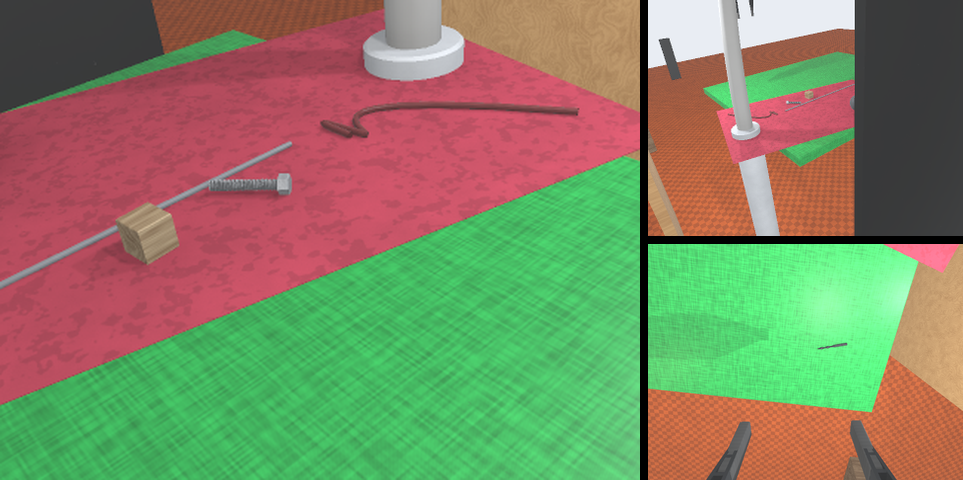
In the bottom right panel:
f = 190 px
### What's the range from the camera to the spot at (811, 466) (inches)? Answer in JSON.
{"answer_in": 55.3}

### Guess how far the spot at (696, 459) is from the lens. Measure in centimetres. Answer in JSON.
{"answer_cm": 135.7}

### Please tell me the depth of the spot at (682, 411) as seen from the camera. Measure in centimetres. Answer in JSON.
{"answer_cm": 121.1}

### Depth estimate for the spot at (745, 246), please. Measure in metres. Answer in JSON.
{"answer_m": 0.354}

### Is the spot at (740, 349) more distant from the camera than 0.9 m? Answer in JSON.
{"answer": false}

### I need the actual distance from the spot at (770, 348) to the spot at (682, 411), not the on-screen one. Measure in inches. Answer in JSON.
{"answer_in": 43.4}

